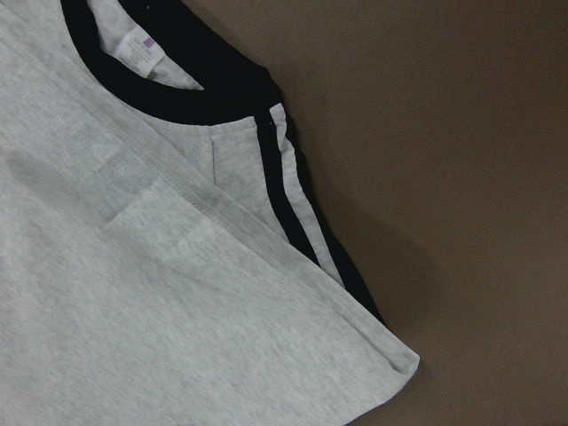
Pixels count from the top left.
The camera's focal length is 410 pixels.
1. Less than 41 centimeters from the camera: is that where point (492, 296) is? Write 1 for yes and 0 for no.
1
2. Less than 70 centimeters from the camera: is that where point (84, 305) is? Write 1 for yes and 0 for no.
1
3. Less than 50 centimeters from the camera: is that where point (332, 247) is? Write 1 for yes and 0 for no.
1
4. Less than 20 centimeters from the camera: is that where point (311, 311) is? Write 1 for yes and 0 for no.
0
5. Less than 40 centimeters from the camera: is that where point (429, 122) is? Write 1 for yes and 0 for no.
1
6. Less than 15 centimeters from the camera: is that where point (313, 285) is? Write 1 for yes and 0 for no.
0
